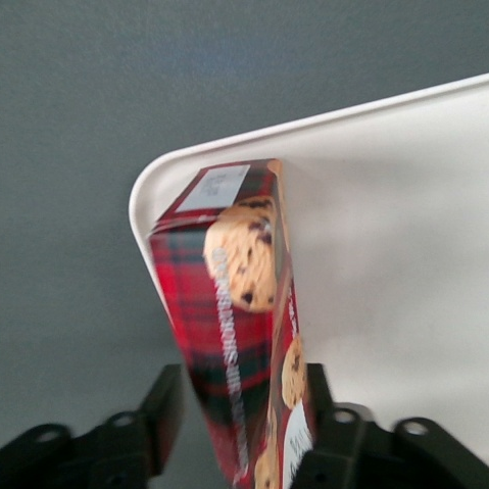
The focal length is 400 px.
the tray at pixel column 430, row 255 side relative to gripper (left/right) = Right.
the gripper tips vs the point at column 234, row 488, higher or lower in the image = Higher.
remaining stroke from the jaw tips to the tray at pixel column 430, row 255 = 5 cm.
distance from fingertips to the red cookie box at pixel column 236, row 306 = 7 cm.
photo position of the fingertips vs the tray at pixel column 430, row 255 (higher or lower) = Lower.
